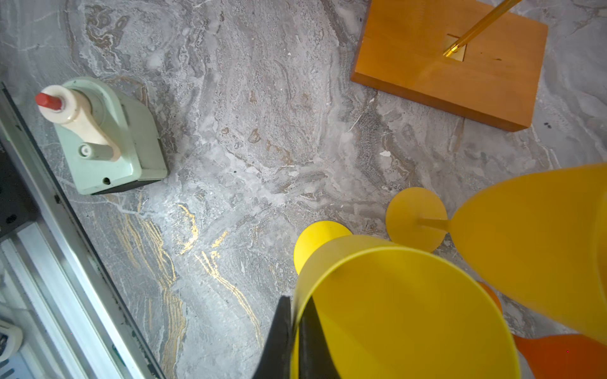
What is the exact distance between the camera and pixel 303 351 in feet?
0.219

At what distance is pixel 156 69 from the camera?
24.5 cm

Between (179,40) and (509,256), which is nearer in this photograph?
(509,256)

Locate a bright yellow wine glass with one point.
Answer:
[404, 315]

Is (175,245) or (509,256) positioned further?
(175,245)

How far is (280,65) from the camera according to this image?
0.831 feet

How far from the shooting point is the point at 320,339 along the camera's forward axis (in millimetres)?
69

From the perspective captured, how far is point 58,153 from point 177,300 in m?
0.201

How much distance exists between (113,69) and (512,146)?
486 mm

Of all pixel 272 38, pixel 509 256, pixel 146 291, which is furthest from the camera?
pixel 272 38

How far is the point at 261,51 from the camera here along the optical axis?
0.253m

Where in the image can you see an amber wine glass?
(525, 236)

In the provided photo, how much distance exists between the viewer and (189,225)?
23.8 cm

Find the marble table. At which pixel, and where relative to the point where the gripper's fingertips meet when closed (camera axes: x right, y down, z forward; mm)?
(250, 137), offset (-48, -104, 151)

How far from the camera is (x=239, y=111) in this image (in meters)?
0.248

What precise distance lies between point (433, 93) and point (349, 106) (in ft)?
0.312

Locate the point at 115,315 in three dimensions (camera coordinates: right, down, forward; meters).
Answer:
(-0.190, 0.131, 0.230)

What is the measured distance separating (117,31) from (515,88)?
0.466m

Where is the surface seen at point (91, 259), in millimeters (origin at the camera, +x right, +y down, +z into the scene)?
(-221, 75, 235)

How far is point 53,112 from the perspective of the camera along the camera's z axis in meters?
0.152
